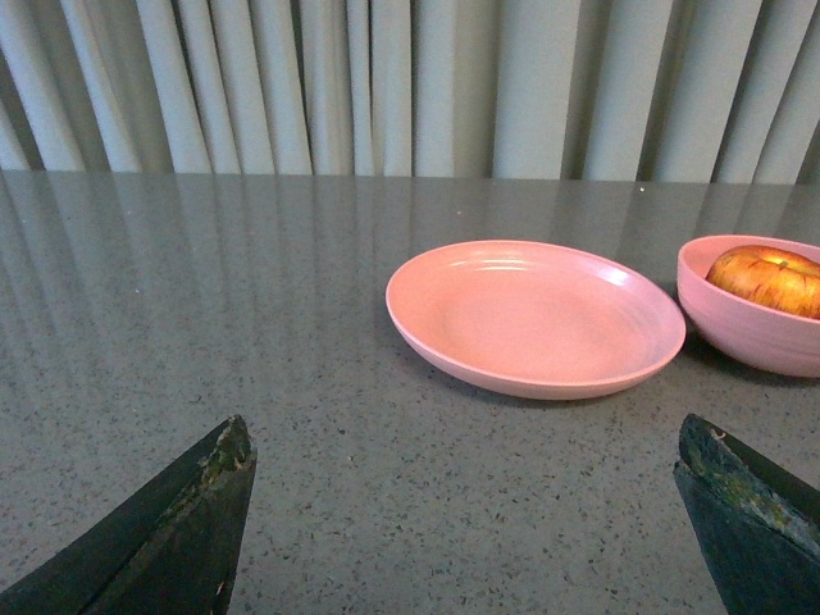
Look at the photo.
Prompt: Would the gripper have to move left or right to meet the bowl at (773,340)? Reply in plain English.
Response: Compared with the jaws, the bowl at (773,340) is off to the right.

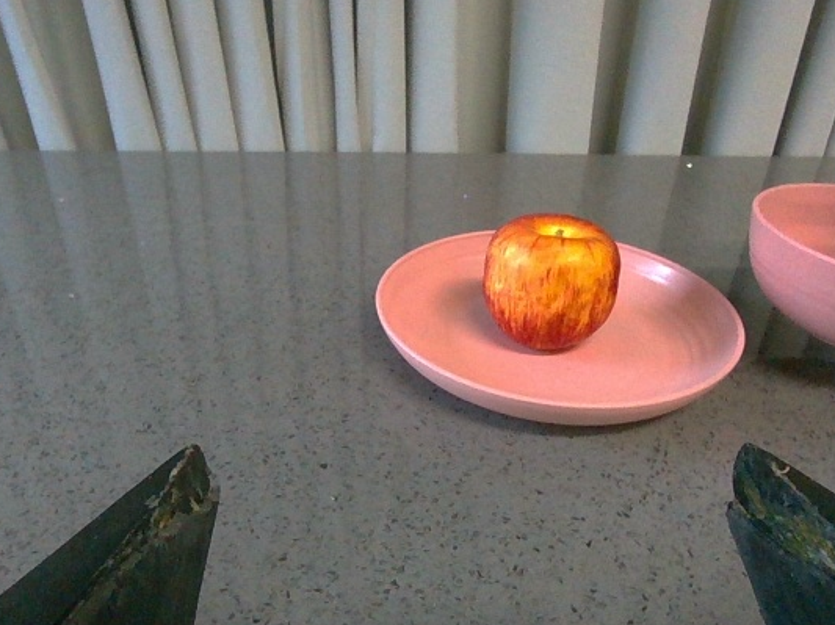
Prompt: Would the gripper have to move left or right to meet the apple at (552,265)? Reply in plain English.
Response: Compared with the jaws, the apple at (552,265) is off to the right.

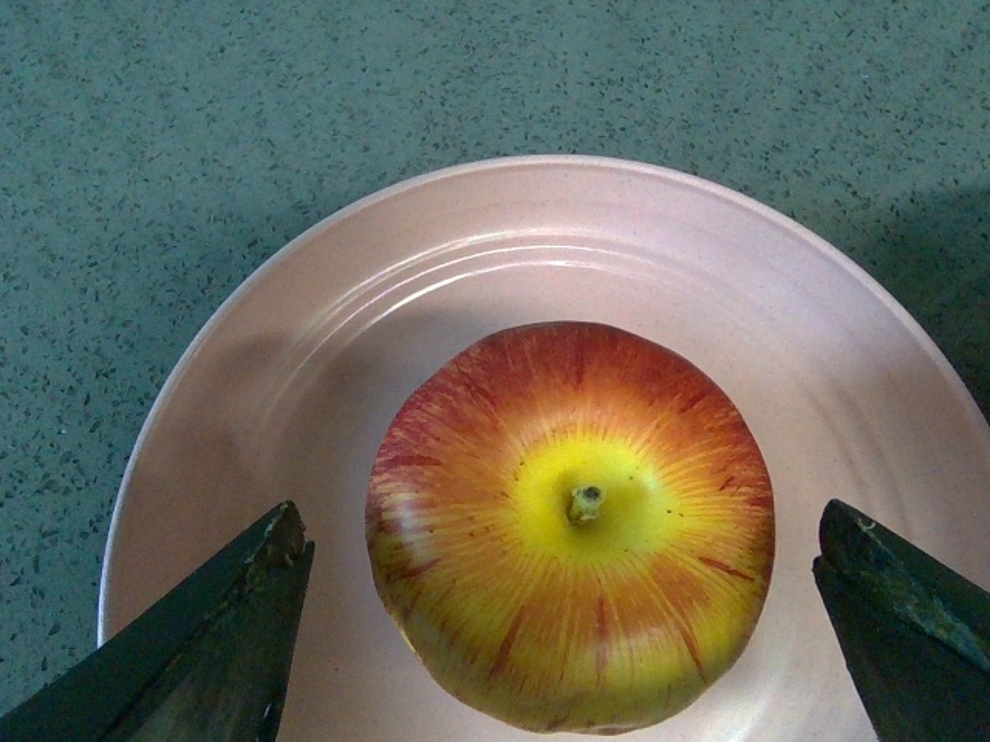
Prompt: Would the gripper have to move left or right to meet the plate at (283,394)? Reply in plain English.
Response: Compared with the jaws, the plate at (283,394) is off to the left.

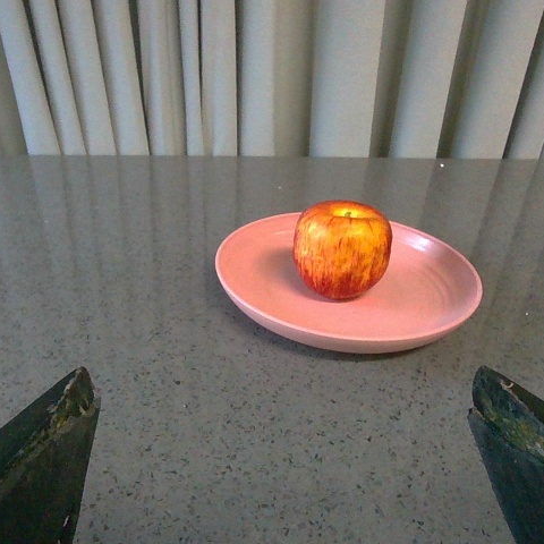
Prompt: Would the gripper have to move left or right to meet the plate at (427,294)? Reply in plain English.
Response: Compared with the jaws, the plate at (427,294) is off to the right.

